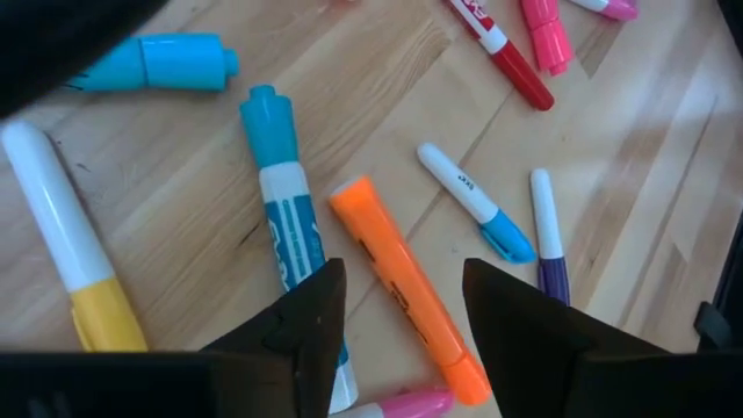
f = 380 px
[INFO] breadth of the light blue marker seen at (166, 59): 16 mm.
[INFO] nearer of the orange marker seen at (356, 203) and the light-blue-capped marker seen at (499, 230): The orange marker.
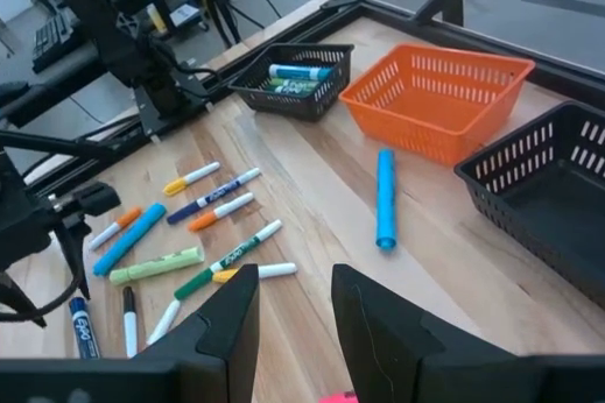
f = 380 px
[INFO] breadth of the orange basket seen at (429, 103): 164 mm.
